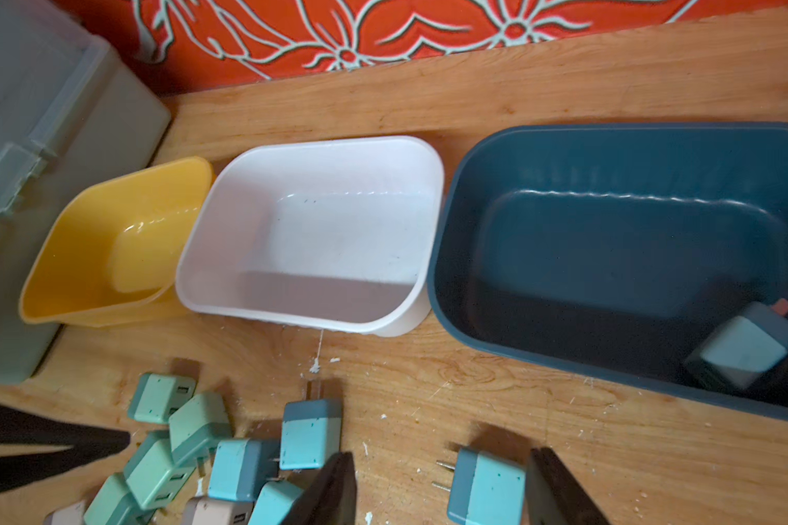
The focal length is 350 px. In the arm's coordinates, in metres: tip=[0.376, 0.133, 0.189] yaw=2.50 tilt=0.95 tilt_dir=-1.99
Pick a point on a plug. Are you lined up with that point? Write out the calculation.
Plug: pixel (487, 483)
Where the gripper would land, going straight down: (510, 460)
Gap right in the picture ≈ -0.015 m
Gap up in the picture ≈ -0.013 m
Picture right, in the arm's axes = (cos(yaw), sin(yaw)) = (cos(2.50), sin(2.50)) = (-0.801, 0.598)
Picture up, in the arm's axes = (-sin(yaw), cos(yaw)) = (-0.598, -0.801)
Move = gap right · picture right + gap up · picture up = -0.015 · (-0.801, 0.598) + (-0.013) · (-0.598, -0.801) = (0.020, 0.001) m
New position = tip + move = (0.376, 0.133) + (0.020, 0.001) = (0.396, 0.134) m
Length of the move = √(0.020² + 0.001²) = 0.02002 m
Lined up (within 0.02 m)? 0.02002 ≥ 0.02, so no
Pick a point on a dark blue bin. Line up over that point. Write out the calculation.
Dark blue bin: pixel (615, 235)
Where the gripper would land, going straight down: (510, 460)
Gap right in the picture ≈ 0.093 m
Gap up in the picture ≈ 0.152 m
Picture right, in the arm's axes = (cos(yaw), sin(yaw)) = (cos(2.50), sin(2.50)) = (-0.801, 0.598)
Picture up, in the arm's axes = (-sin(yaw), cos(yaw)) = (-0.598, -0.801)
Move = gap right · picture right + gap up · picture up = 0.093 · (-0.801, 0.598) + 0.152 · (-0.598, -0.801) = (-0.165, -0.066) m
New position = tip + move = (0.376, 0.133) + (-0.165, -0.066) = (0.211, 0.067) m
Length of the move = √((-0.165)² + (-0.066)²) = 0.178 m
Lined up already (within 0.02 m)? 0.178 ≥ 0.02, so no
